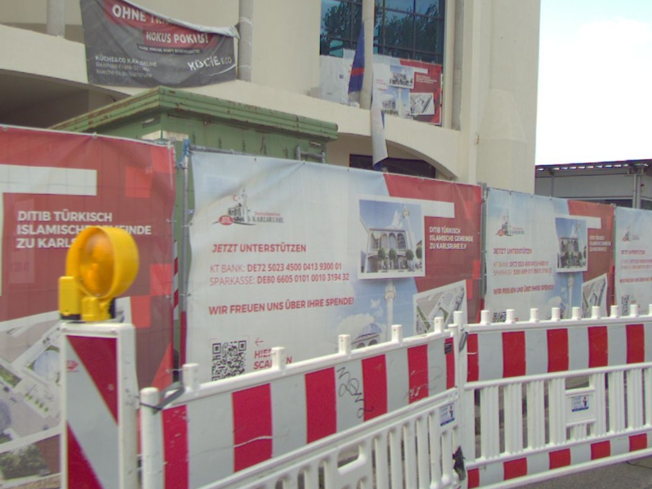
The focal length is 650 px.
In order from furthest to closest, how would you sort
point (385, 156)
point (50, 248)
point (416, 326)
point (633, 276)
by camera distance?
1. point (385, 156)
2. point (633, 276)
3. point (416, 326)
4. point (50, 248)

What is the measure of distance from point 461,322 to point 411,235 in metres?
1.13

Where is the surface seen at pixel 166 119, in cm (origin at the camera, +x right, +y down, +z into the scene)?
(-146, -110, 586)

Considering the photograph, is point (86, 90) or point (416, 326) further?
point (86, 90)

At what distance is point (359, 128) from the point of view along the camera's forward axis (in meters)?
16.3

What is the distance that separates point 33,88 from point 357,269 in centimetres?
1024

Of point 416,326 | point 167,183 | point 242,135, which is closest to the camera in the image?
point 167,183

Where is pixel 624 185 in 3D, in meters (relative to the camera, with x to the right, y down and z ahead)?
(13.46, -2.61, 31.37)

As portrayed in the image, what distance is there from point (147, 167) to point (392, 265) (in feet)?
7.57

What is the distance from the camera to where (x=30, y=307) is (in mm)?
3137

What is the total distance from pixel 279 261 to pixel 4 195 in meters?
1.84

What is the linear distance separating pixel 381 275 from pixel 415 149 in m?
13.7

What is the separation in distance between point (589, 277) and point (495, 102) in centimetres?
1454

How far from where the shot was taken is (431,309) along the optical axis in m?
5.63

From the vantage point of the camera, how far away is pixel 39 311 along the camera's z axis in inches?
124

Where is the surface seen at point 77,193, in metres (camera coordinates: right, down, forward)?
(-1.31, -0.26, 3.30)

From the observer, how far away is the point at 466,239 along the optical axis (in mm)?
6082

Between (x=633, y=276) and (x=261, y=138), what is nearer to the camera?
(x=261, y=138)

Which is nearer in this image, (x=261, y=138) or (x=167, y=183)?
(x=167, y=183)

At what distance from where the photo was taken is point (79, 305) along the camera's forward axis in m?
3.32

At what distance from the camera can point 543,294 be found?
7257 millimetres

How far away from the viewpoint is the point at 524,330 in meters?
7.02

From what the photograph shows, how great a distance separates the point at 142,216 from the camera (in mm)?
3573
